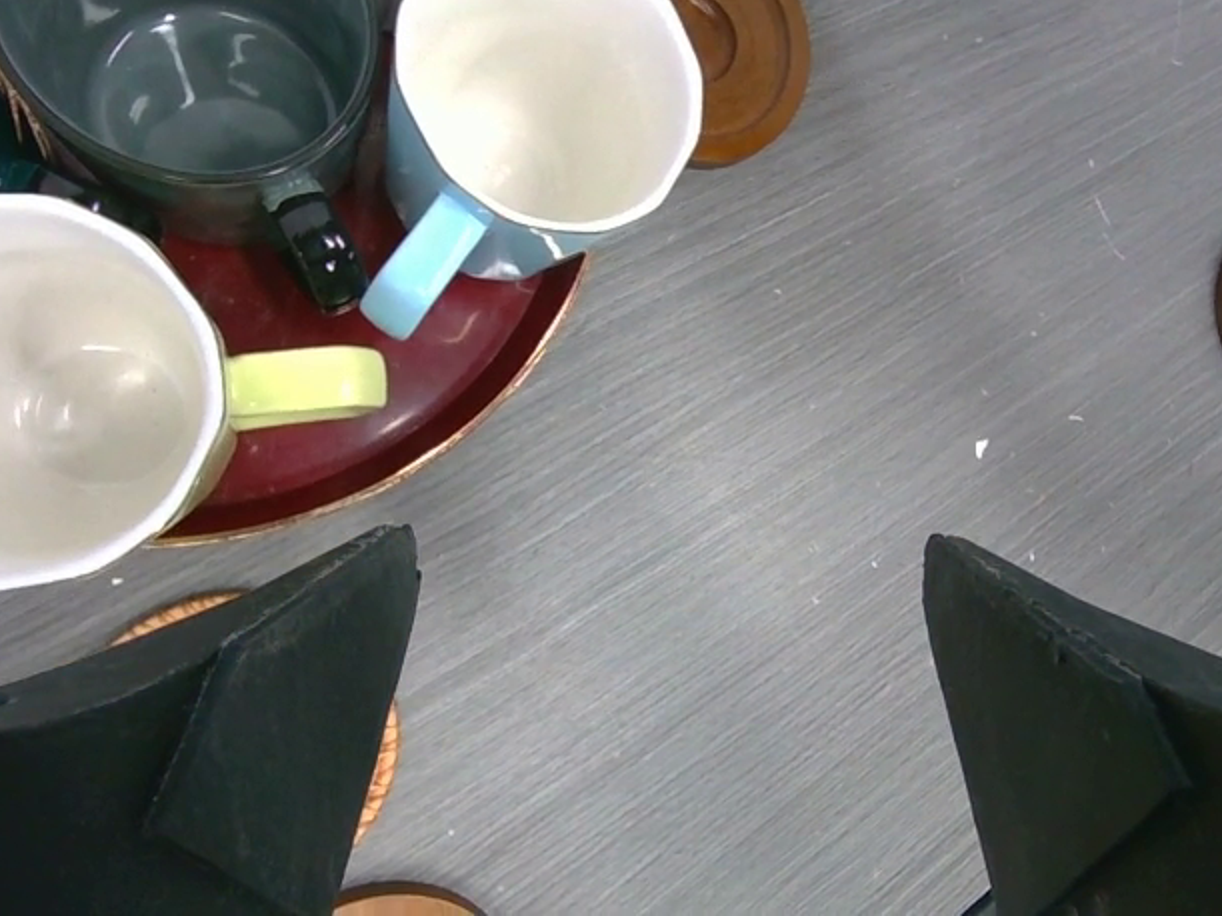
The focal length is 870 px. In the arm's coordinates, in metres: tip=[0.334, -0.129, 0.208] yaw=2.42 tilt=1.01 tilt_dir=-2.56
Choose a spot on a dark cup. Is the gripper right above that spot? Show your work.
Dark cup: pixel (185, 61)
Spot straight below the gripper: (479, 529)
Gap right in the picture ≈ -0.103 m
Gap up in the picture ≈ 0.155 m
Picture right, in the arm's axes = (cos(yaw), sin(yaw)) = (cos(2.42), sin(2.42)) = (-0.751, 0.661)
Picture up, in the arm's axes = (-sin(yaw), cos(yaw)) = (-0.661, -0.751)
Move = gap right × picture right + gap up × picture up = -0.103 × (-0.751, 0.661) + 0.155 × (-0.661, -0.751) = (-0.025, -0.184) m
Goal = tip + move = (0.334, -0.129) + (-0.025, -0.184) = (0.309, -0.313) m
Length of the move = √((-0.025)² + (-0.184)²) = 0.186 m
Lined up (within 0.02 m)? 0.186 ≥ 0.02, so no
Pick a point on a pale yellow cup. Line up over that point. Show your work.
Pale yellow cup: pixel (49, 401)
Spot straight below the gripper: (479, 529)
Gap right in the picture ≈ -0.136 m
Gap up in the picture ≈ 0.041 m
Picture right, in the arm's axes = (cos(yaw), sin(yaw)) = (cos(2.42), sin(2.42)) = (-0.751, 0.661)
Picture up, in the arm's axes = (-sin(yaw), cos(yaw)) = (-0.661, -0.751)
Move = gap right × picture right + gap up × picture up = -0.136 × (-0.751, 0.661) + 0.041 × (-0.661, -0.751) = (0.075, -0.121) m
Goal = tip + move = (0.334, -0.129) + (0.075, -0.121) = (0.409, -0.250) m
Length of the move = √(0.075² + (-0.121)²) = 0.142 m
Lined up before the move (within 0.02 m)? 0.142 ≥ 0.02, so no
